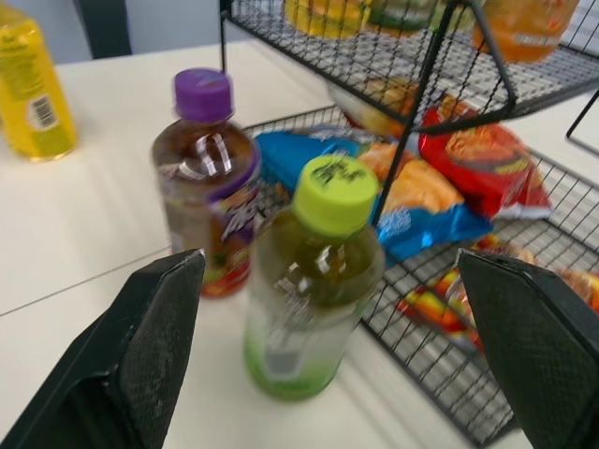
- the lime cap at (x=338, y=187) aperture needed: 2.9 cm
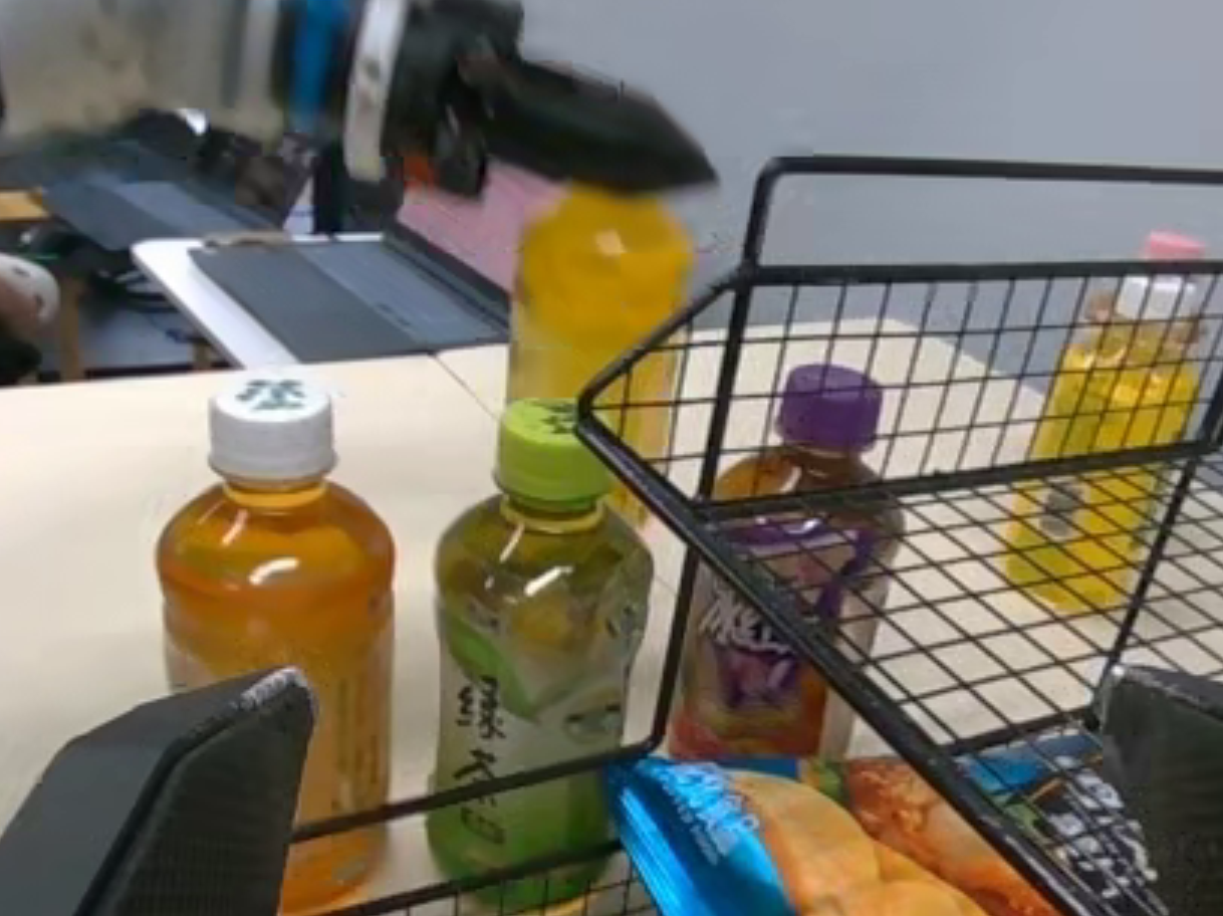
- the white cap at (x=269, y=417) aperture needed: 2.8 cm
